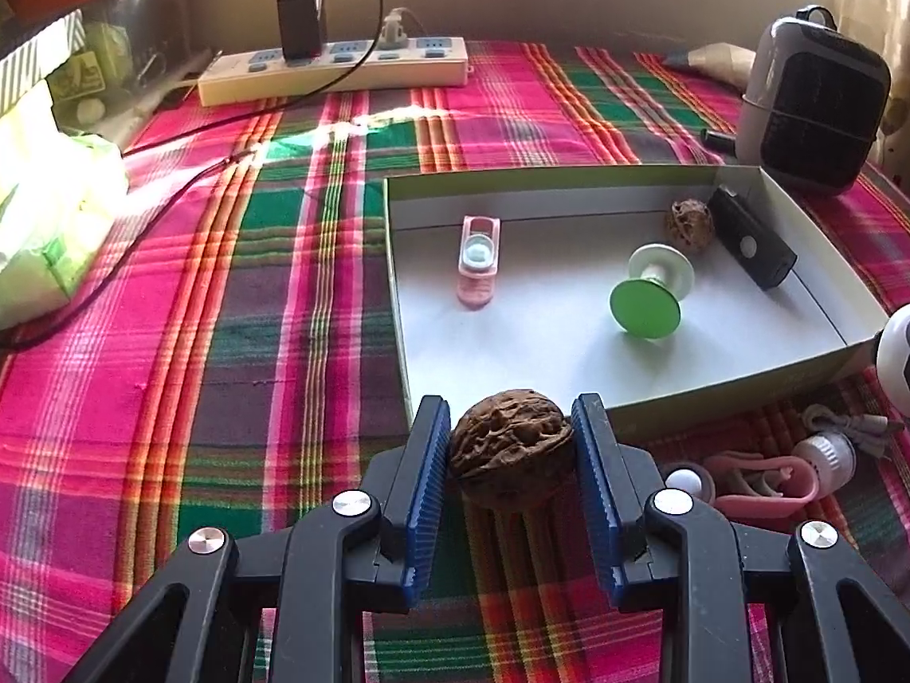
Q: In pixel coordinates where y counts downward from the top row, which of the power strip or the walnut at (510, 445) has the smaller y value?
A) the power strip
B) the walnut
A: A
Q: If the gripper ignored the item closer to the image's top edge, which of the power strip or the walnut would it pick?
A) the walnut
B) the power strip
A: A
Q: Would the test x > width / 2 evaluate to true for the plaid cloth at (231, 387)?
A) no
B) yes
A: A
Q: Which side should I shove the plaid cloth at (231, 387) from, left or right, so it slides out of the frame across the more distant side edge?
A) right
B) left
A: B
